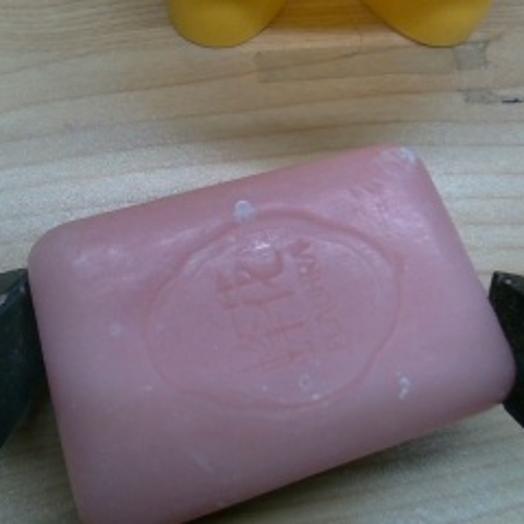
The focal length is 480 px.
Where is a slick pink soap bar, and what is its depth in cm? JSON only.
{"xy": [274, 337], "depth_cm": 7.6}
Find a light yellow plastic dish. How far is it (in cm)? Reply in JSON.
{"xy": [215, 22], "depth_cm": 11.9}
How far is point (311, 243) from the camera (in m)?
0.08
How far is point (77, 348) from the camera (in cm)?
7.6
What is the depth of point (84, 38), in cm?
12.3
